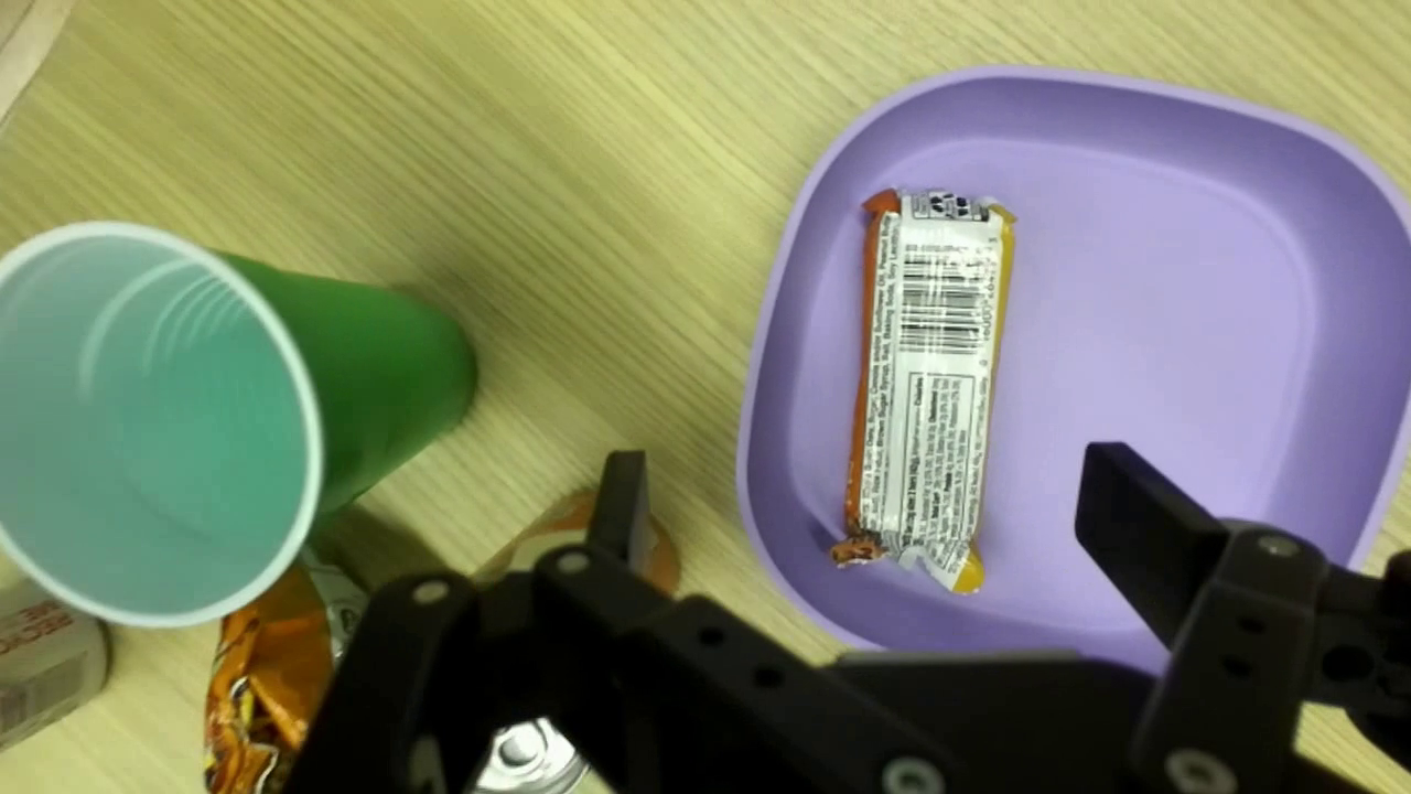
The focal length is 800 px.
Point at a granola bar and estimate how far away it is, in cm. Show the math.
Location: (932, 386)
Edges: (907, 567), (943, 190)
Span in pixels = √((943 - 907)² + (567 - 190)²) = 379 px
Actual span ≈ 12.4 cm
Distance = focal length · actual span / span in pixels = 800 · 12.4 / 379 = 26.2 cm
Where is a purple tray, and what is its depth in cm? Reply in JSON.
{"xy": [1170, 287], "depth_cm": 25.6}
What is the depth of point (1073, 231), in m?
0.257
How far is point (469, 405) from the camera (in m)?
0.294
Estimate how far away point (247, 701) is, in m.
0.249
